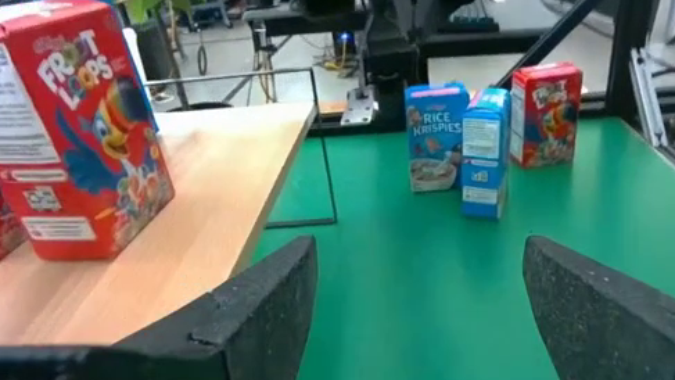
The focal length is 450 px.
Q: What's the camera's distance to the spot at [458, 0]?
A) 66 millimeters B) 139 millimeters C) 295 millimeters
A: C) 295 millimeters
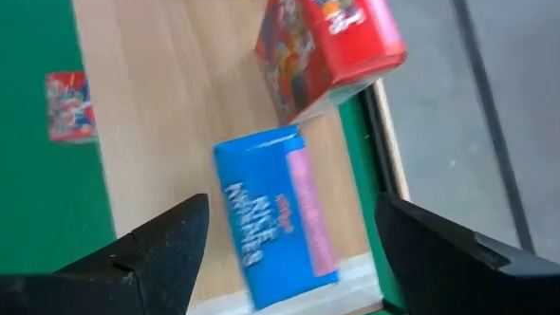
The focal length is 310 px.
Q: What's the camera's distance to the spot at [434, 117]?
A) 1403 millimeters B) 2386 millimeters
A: A) 1403 millimeters
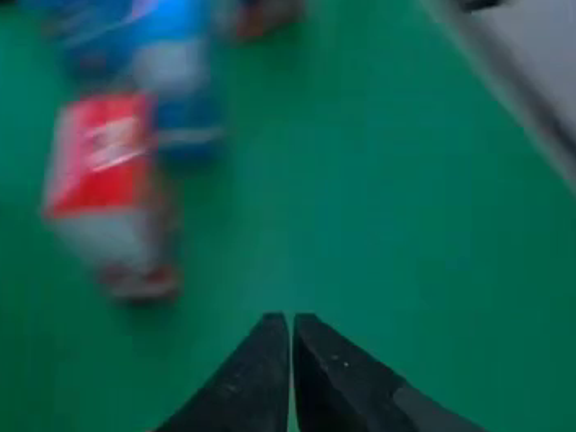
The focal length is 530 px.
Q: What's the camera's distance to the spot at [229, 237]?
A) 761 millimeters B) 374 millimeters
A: B) 374 millimeters
